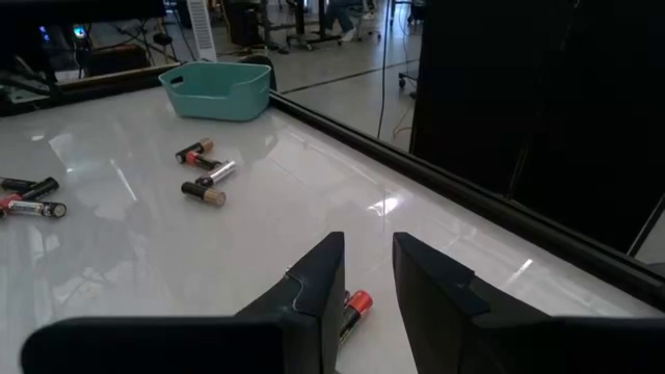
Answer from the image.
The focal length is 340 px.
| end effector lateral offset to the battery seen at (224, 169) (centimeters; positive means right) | -13.3 |
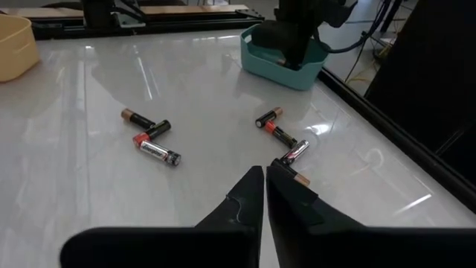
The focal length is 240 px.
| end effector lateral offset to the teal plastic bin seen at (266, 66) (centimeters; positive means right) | 3.5 |
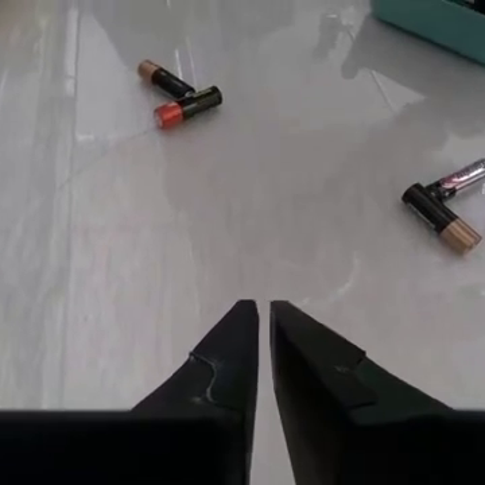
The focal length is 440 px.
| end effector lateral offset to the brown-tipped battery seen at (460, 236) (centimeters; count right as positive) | 12.3 |
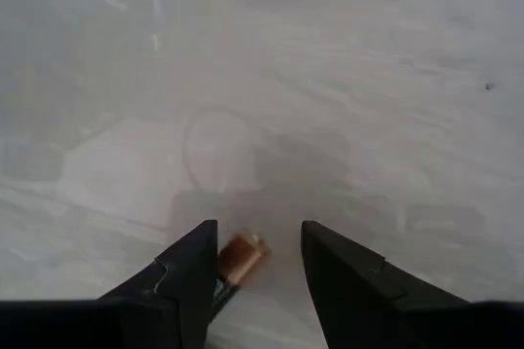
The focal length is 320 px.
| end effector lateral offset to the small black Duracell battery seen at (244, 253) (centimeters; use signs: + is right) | -0.6 |
